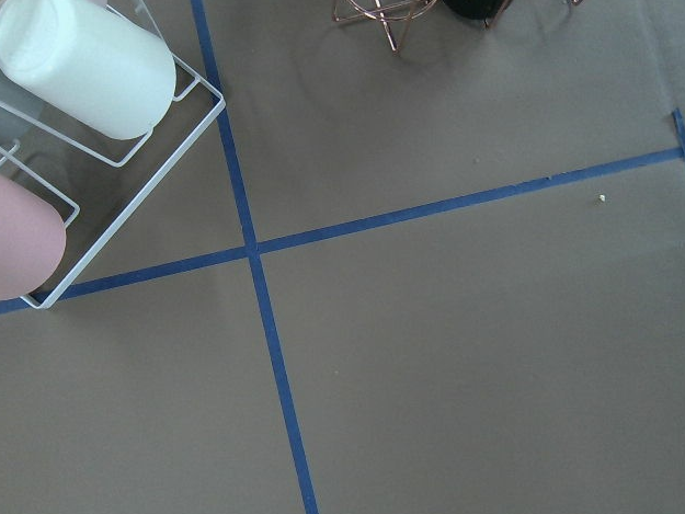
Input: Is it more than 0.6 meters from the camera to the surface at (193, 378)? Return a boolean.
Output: False
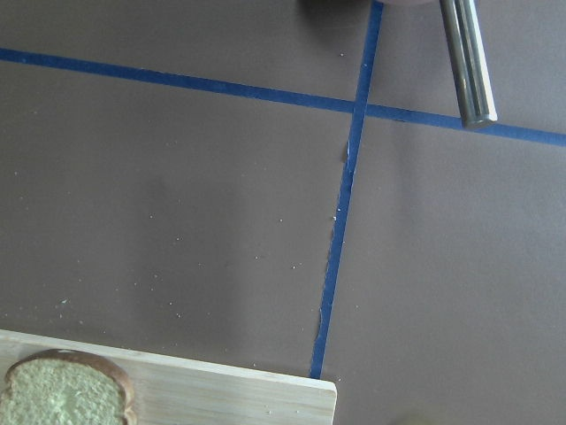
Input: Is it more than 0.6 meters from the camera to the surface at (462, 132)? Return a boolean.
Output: False
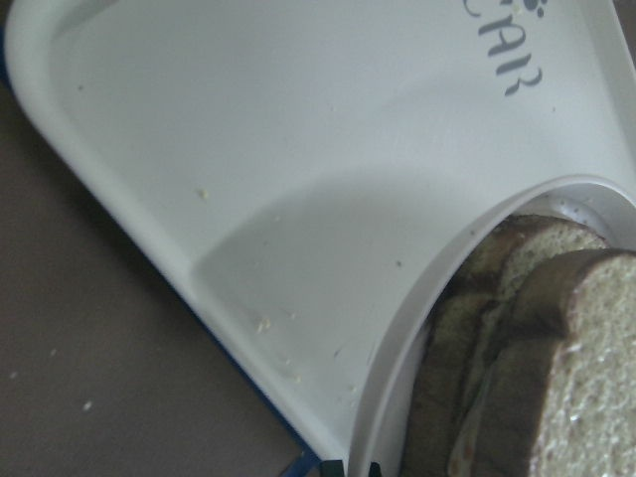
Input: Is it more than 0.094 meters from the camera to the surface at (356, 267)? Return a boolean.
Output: True
